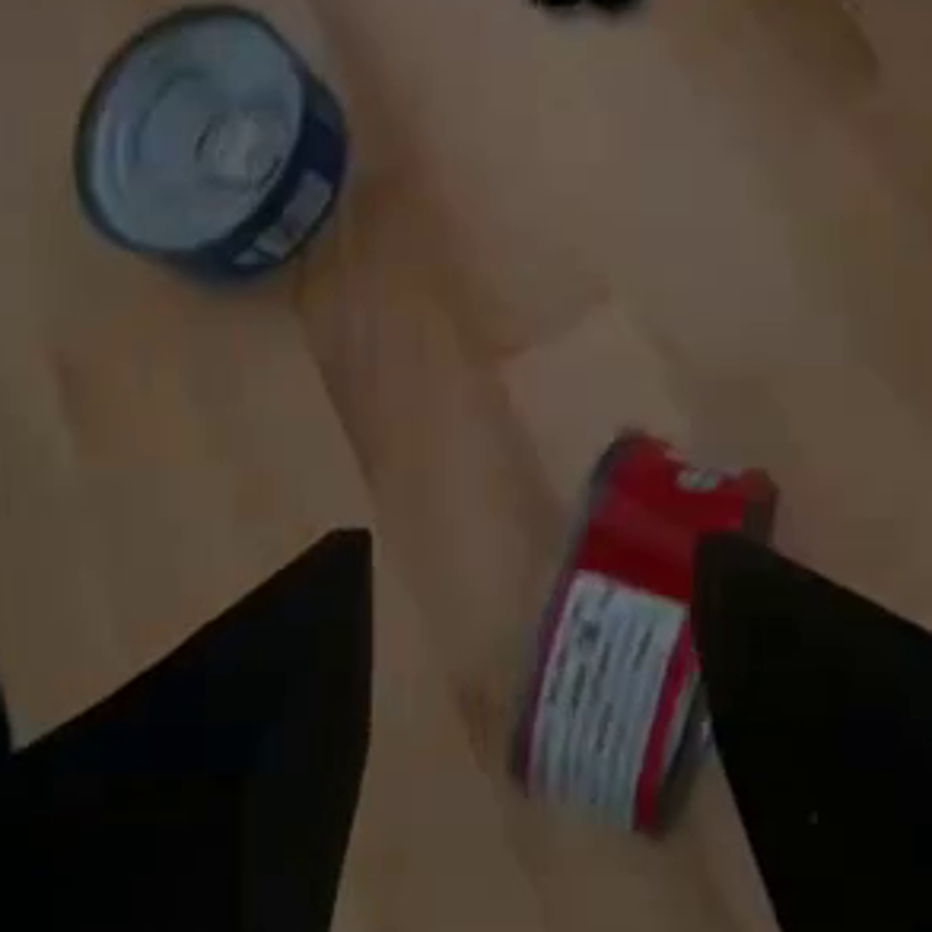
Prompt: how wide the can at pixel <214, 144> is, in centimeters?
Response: 8.9 centimeters

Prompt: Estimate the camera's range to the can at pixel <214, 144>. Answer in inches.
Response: 12.6 inches

